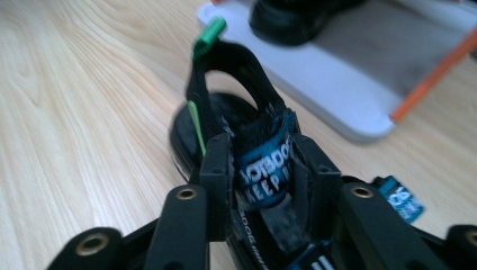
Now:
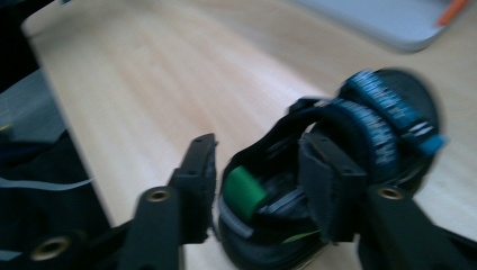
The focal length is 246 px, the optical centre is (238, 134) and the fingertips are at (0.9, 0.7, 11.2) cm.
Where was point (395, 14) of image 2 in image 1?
[347, 95]
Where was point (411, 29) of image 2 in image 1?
[363, 118]
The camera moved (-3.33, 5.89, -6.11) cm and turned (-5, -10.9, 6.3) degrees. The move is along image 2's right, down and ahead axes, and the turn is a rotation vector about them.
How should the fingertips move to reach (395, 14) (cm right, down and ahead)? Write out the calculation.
Same point in image 1: (347, 95)
Lens distortion: small
Without the rotation = (347, 95) rotated by (5, 10.9, -6.3) degrees = (405, 51)
Parallax in y = 51 − 14 = 37 px
Pixels from centre = 51 − 134 = -83 px
Depth = (focal length × move down − pixels from centre × move ahead) ÷ parallax = (246 × 5.89 − (-83) × (-6.11)) ÷ 37 = (1448.94 − 507.13) ÷ 37 = 941.81 ÷ 37 = 25.5 cm
Right of the camera ≈ 16.5 cm
Down from the camera ≈ -12.7 cm
Offset = (right, down, depth) − fingertips = (16.5, -12.7, 25.5) − (0.9, 0.7, 11.2) = (15.6, -13.4, 14.3) cm
Between the fingers? no
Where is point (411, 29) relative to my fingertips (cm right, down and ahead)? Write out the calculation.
Same point in image 1: (363, 118)
Lens distortion: small
Without the rotation = (363, 118) rotated by (5, 10.9, -6.3) degrees = (427, 74)
Parallax in y = 74 − 29 = 45 px
Pixels from centre = 74 − 134 = -60 px
Depth = (focal length × move down − pixels from centre × move ahead) ÷ parallax = (246 × 5.89 − (-60) × (-6.11)) ÷ 45 = (1448.94 − 366.6) ÷ 45 = 1082.34 ÷ 45 = 24.1 cm
Right of the camera ≈ 17.2 cm
Down from the camera ≈ -10.4 cm
Offset = (right, down, depth) − fingertips = (17.2, -10.4, 24.1) − (0.9, 0.7, 11.2) = (16.3, -11.1, 12.9) cm
Between the fingers? no
